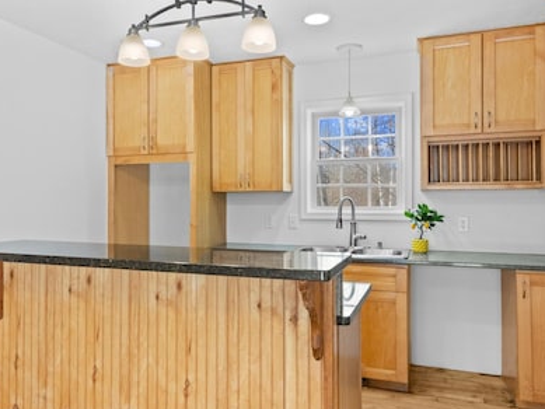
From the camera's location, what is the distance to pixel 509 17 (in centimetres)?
318

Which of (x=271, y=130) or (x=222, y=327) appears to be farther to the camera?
(x=271, y=130)

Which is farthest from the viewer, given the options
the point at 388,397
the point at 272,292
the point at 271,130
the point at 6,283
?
the point at 271,130

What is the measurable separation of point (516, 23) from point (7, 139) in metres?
3.49

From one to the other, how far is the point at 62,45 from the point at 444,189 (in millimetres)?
3106

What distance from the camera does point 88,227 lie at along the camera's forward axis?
12.7 feet

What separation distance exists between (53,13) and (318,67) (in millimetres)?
2109

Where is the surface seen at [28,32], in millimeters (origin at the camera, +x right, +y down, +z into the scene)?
(-1725, -1212, 3310)

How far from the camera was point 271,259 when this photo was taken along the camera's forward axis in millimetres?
1490

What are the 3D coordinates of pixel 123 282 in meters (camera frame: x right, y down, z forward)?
(-0.54, 0.28, 1.72)

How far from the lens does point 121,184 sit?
4183 millimetres

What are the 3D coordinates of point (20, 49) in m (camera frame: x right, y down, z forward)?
(-1.75, -1.07, 3.25)

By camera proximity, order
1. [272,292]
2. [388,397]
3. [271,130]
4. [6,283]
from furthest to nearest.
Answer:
[271,130] > [388,397] > [6,283] > [272,292]

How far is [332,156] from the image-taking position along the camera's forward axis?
13.6ft

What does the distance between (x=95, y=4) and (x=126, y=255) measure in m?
1.98

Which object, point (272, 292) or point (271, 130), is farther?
point (271, 130)

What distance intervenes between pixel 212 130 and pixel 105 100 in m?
0.97

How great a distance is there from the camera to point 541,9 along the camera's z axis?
10.0 ft

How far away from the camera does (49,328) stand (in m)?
1.81

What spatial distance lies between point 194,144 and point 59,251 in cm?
220

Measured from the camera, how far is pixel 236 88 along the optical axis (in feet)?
13.1

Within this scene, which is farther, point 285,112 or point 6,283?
point 285,112

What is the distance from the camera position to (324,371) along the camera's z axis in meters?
1.51
